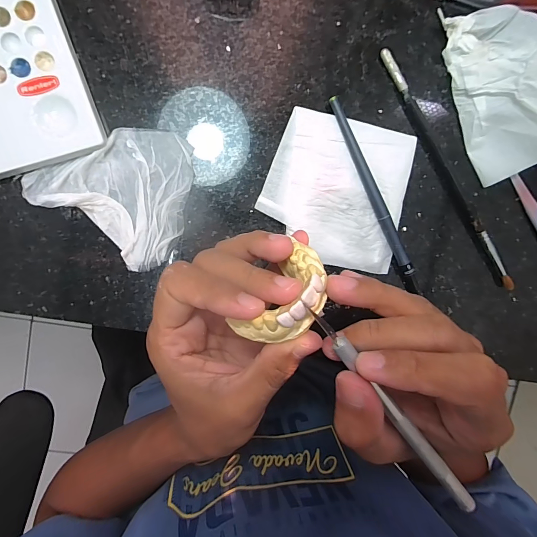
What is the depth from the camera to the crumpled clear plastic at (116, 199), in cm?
20.3
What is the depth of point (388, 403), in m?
0.146
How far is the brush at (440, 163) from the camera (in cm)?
22.6
